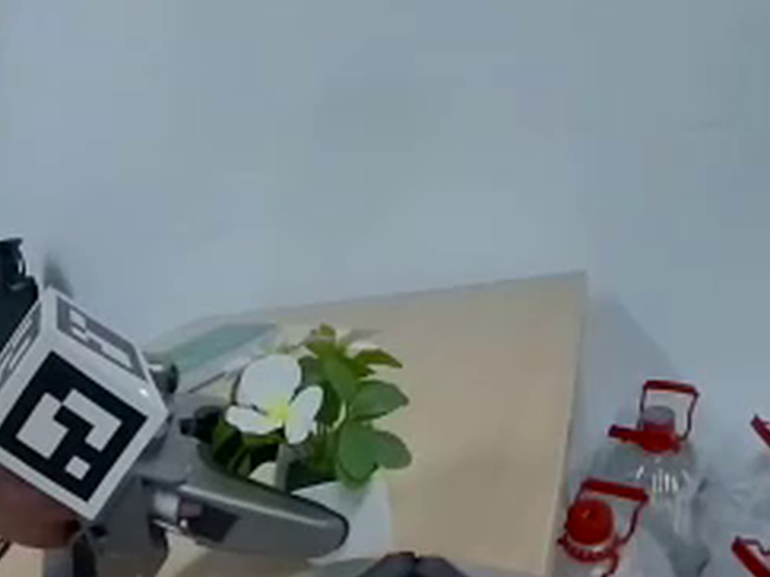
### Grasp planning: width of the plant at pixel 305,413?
~10.3 cm

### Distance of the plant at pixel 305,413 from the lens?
~24.5 cm

